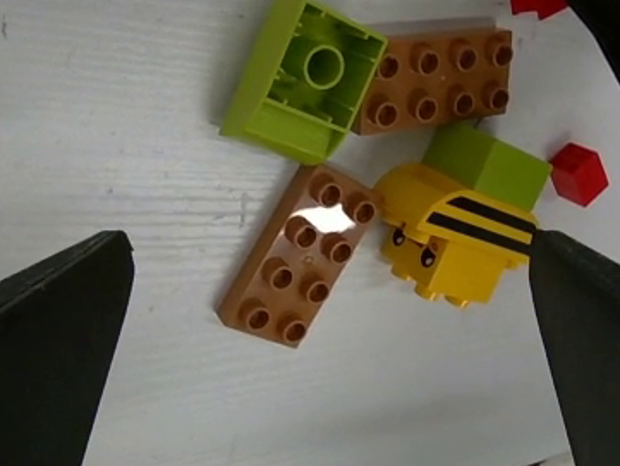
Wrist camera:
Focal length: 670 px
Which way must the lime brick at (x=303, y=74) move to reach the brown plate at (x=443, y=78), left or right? right
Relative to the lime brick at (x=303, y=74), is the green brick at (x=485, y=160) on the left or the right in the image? right
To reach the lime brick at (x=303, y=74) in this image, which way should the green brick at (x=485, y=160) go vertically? up
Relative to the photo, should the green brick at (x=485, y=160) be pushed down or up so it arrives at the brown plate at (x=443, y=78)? up
